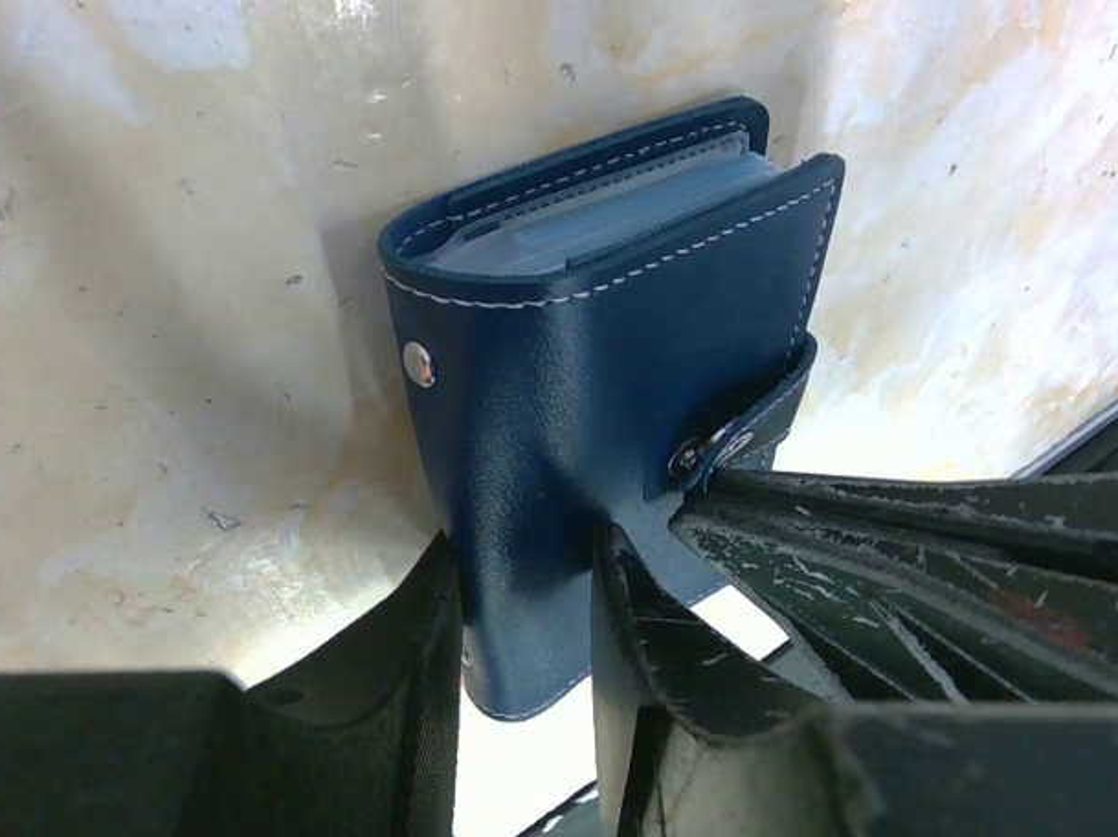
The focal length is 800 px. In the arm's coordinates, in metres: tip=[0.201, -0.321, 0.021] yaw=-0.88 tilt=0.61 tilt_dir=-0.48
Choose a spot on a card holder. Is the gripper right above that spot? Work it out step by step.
Card holder: at (608, 371)
Spot straight below the gripper: (532, 543)
Error right in the image: about 0.003 m
Error up in the image: about 0.044 m
Image right, in the arm's axes = (cos(yaw), sin(yaw)) = (cos(-0.88), sin(-0.88)) = (0.637, -0.771)
Image up, in the arm's axes = (-sin(yaw), cos(yaw)) = (0.771, 0.637)
Move = error right * image right + error up * image up = 0.003 * (0.637, -0.771) + 0.044 * (0.771, 0.637) = (0.036, 0.026) m
Target = tip + move = (0.201, -0.321) + (0.036, 0.026) = (0.237, -0.295) m
Length of the move = sqrt(0.036^2 + 0.026^2) = 0.044 m
Lined up (within 0.02 m)? 0.044 >= 0.02, so no
